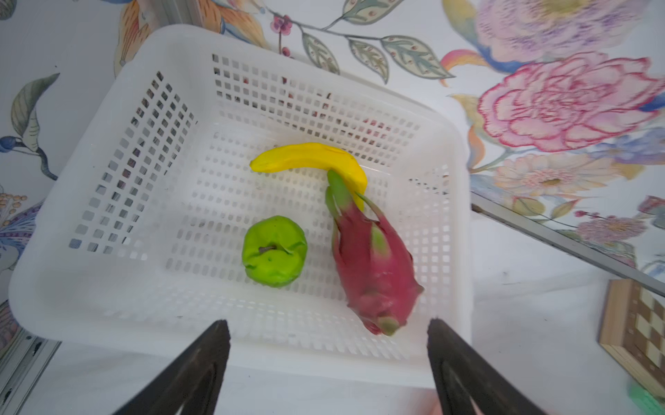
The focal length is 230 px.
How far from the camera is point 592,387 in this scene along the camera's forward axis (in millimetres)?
344

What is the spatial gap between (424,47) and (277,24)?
0.554ft

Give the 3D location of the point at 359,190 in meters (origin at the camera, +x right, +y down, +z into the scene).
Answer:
(0.041, -0.016, 0.315)

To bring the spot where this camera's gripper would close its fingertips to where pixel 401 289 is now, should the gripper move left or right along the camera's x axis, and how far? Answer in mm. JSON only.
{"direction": "right", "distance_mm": 69}

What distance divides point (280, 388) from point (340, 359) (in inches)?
4.76

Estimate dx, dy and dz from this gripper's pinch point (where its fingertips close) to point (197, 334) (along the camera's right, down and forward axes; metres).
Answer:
(-0.094, 0.038, 0.071)

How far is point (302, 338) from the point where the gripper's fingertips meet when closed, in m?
0.121

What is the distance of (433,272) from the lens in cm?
25.6

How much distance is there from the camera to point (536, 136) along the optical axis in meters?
0.297

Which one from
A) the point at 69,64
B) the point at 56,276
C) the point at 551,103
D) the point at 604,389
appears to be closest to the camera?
the point at 56,276

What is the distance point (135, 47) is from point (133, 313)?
0.857 feet

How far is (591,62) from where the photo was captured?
0.217 m

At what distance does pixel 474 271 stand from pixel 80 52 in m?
0.520

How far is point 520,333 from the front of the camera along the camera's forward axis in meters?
0.341

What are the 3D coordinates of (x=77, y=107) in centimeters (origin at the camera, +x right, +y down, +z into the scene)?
(-24.2, -8.6, 22.3)

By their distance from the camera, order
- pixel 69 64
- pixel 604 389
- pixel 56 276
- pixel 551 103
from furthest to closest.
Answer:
pixel 604 389
pixel 551 103
pixel 69 64
pixel 56 276

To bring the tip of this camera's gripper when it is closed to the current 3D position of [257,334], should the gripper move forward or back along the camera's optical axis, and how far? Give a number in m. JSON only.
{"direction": "forward", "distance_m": 0.092}

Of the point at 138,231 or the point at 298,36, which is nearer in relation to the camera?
the point at 138,231

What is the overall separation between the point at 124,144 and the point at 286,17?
206 mm

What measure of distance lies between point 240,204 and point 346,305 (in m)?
0.176

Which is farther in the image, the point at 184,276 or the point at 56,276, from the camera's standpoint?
the point at 184,276

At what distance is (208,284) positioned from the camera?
260 mm

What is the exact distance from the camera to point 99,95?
23.8 centimetres

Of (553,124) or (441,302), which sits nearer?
(441,302)

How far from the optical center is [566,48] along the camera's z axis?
0.700ft

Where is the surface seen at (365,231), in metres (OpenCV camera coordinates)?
(0.037, 0.029, 0.244)

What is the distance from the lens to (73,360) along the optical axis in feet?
0.725
